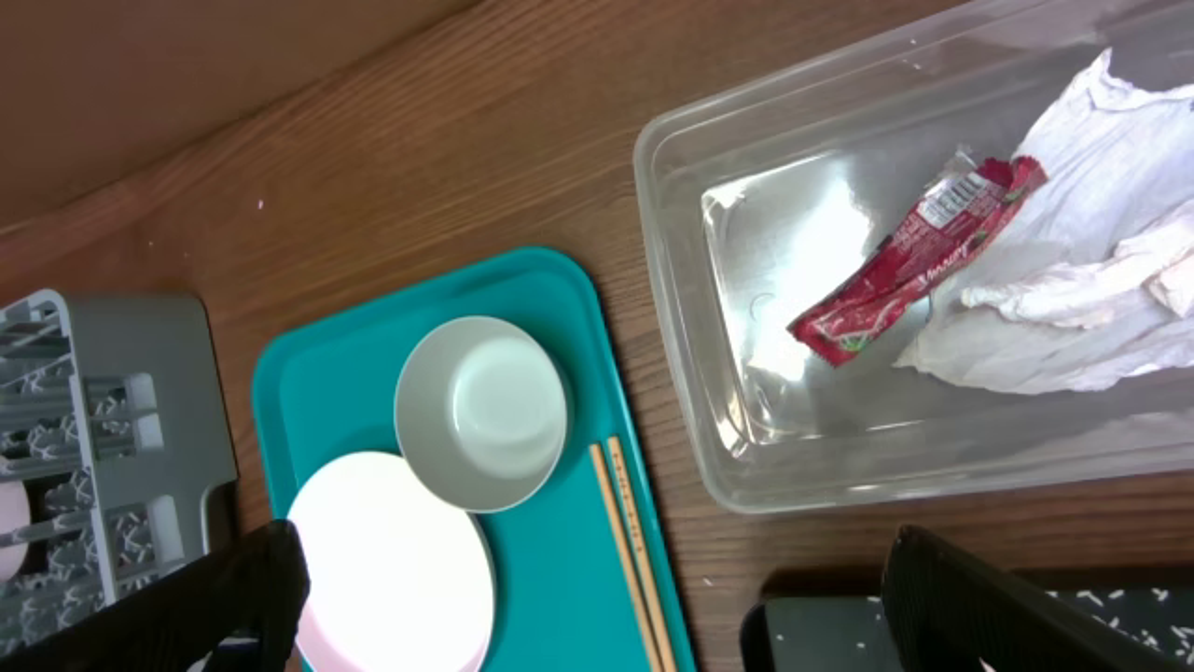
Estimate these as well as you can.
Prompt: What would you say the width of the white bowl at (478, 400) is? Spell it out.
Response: eleven centimetres

